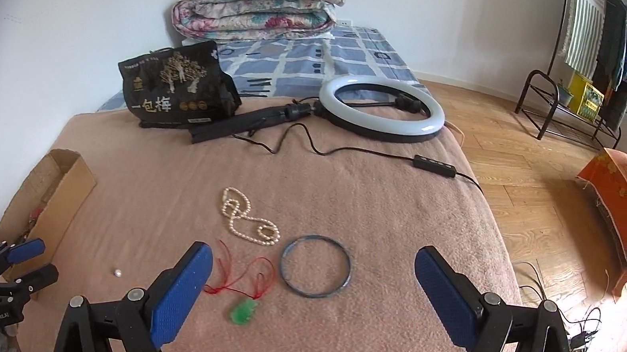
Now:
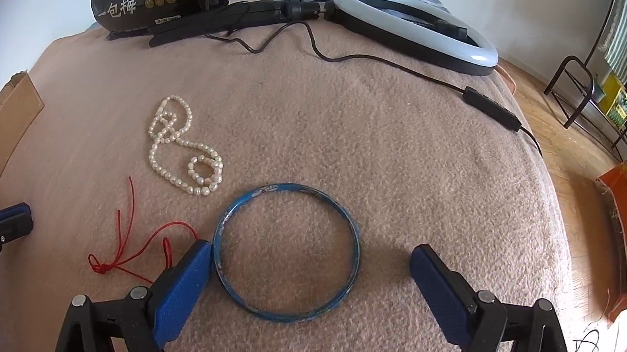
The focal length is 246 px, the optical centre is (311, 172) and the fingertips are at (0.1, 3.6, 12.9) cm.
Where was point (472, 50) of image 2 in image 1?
[421, 123]
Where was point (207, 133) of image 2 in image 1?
[262, 212]
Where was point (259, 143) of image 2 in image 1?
[294, 215]
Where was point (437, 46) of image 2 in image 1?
[392, 130]
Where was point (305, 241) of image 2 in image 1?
[326, 260]
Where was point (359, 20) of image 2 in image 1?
[338, 118]
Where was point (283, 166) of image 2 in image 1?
[309, 226]
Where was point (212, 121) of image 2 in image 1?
[263, 204]
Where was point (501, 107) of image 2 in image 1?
[440, 164]
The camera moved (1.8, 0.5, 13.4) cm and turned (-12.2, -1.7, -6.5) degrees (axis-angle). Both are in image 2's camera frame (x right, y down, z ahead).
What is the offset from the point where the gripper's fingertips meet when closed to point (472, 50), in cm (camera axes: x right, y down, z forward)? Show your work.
Match in image 1: (421, 123)
Lens distortion: too large to triangulate
Estimated depth ≈ 20.9 cm
Right of the camera ≈ 18.4 cm
Down from the camera ≈ -14.0 cm
Offset = (right, down, depth) - fingertips = (18.4, -14.0, 20.9) - (0.1, 3.6, 12.9) = (18.3, -17.6, 8.0) cm
Between the fingers? no
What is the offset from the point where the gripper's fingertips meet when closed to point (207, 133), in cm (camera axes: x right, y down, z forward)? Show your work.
Match in image 1: (262, 212)
Lens distortion: too large to triangulate
Estimated depth ≈ 14.8 cm
Right of the camera ≈ -6.8 cm
Down from the camera ≈ -2.5 cm
Offset = (right, down, depth) - fingertips = (-6.8, -2.5, 14.8) - (0.1, 3.6, 12.9) = (-6.9, -6.1, 1.9) cm
Between the fingers? no
